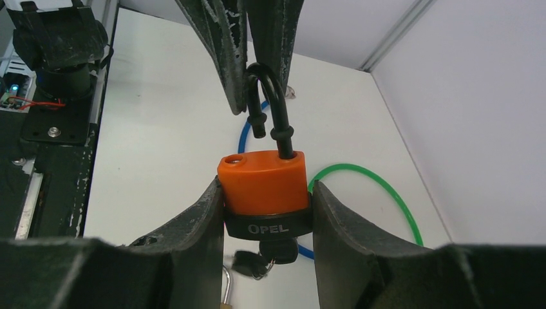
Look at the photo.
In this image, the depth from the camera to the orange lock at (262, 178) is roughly 12.4 centimeters.
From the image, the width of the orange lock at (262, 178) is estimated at 3.9 centimeters.
